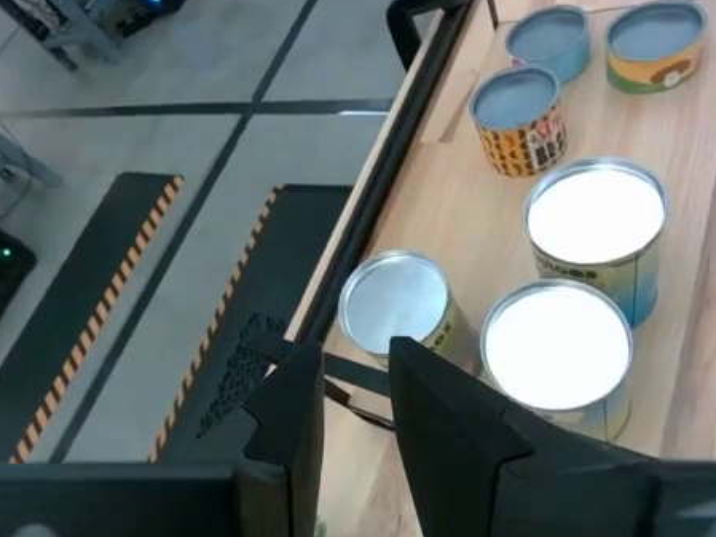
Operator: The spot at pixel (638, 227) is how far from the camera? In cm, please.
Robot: Approximately 27.7 centimetres.
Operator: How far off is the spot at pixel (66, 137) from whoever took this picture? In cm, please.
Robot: Approximately 287.7 centimetres.
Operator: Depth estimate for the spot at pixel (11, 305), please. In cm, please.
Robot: Approximately 227.7 centimetres.
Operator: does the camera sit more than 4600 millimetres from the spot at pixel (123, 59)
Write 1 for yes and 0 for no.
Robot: 0
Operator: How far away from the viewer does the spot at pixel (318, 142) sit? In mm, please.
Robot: Approximately 1927 millimetres.
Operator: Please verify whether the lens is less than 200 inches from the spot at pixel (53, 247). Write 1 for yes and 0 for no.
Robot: 1
